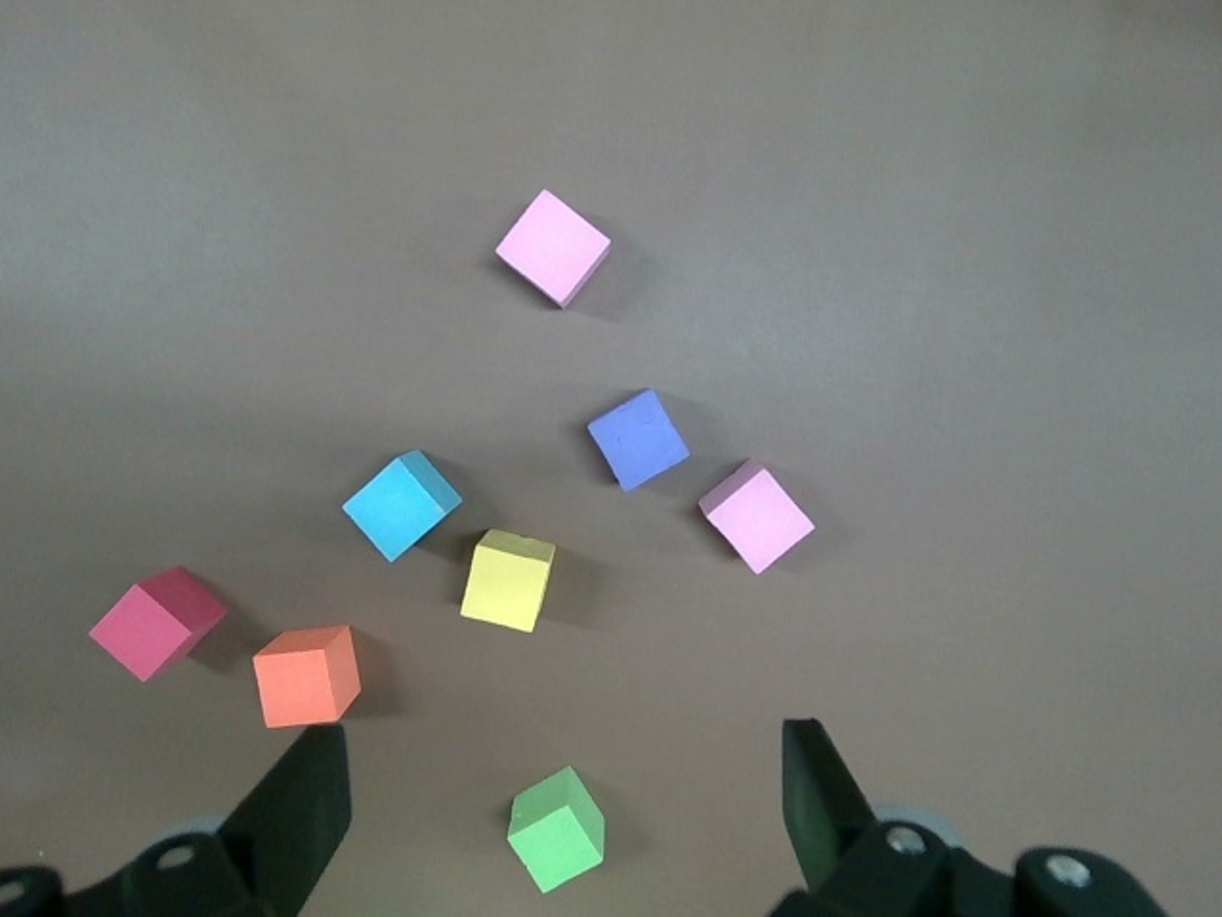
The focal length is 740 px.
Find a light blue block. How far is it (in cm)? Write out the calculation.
Pixel: (409, 497)
Endpoints: (367, 534), (437, 473)
Size in the image = √((437 − 367)² + (534 − 473)²) = 93 px
Real size ≈ 7.2 cm
Distance = focal length × real size ÷ size in the image = 740 × 7.2 ÷ 93 = 57.3 cm
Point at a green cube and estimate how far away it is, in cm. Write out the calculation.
Pixel: (558, 826)
Endpoints: (533, 788), (579, 871)
Size in the image = √((579 − 533)² + (871 − 788)²) = 95 px
Real size ≈ 7.8 cm
Distance = focal length × real size ÷ size in the image = 740 × 7.8 ÷ 95 = 60.8 cm
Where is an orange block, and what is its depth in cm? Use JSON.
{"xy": [308, 673], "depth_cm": 59.0}
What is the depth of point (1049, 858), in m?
0.099
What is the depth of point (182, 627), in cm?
58.5
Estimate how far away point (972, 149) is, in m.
0.592
